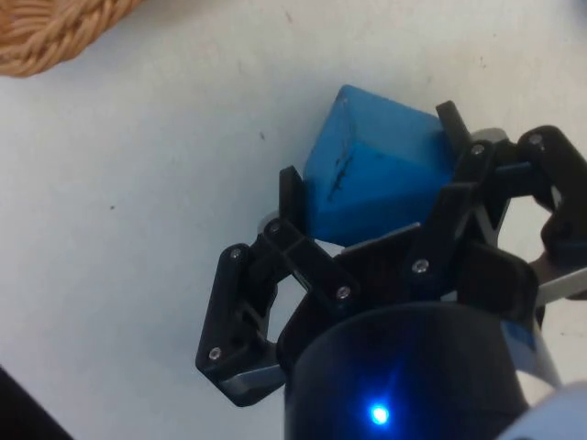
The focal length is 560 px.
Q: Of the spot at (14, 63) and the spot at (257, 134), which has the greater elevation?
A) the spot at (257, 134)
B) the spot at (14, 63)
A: B) the spot at (14, 63)
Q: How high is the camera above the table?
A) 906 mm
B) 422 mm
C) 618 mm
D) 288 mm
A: D) 288 mm
